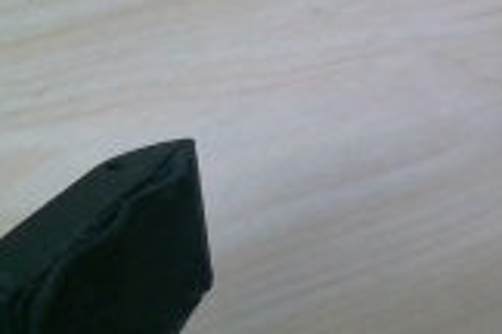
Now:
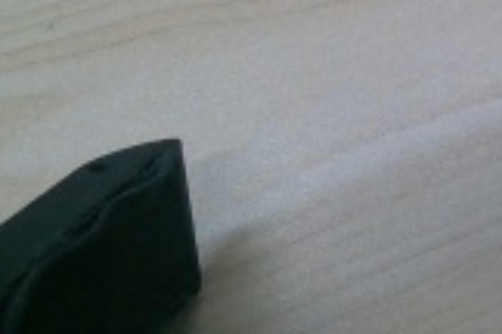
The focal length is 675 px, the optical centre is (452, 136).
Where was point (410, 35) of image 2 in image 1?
[317, 119]
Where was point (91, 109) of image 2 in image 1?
[69, 165]
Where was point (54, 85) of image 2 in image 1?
[41, 143]
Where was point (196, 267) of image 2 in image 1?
on the gripper
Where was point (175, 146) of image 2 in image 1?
on the gripper
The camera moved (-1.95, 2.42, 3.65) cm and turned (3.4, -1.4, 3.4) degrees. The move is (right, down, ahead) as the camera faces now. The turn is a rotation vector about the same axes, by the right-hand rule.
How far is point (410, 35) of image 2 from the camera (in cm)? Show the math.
Match in image 1: (317, 119)
Lens distortion: small
Corrected for the turn = (317, 119) rotated by (-3.4, 1.4, -3.4) degrees = (334, 167)
Parallax in y = 167 - 35 = 132 px
Pixels from centre = 167 - 136 = 31 px
Depth = (focal length · move down - pixels from centre · move ahead) / parallax = (675 · 2.42 - 31 · 3.65) / 132 = (1633.5 - 113.15) / 132 = 1520.35 / 132 = 11.5 cm
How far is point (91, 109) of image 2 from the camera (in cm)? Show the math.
Match in image 1: (69, 165)
Lens distortion: small
Corrected for the turn = (69, 165) rotated by (-3.4, 1.4, -3.4) degrees = (92, 227)
Parallax in y = 227 - 109 = 118 px
Pixels from centre = 227 - 136 = 91 px
Depth = (focal length · move down - pixels from centre · move ahead) / parallax = (675 · 2.42 - 91 · 3.65) / 118 = (1633.5 - 332.15) / 118 = 1301.35 / 118 = 11.0 cm
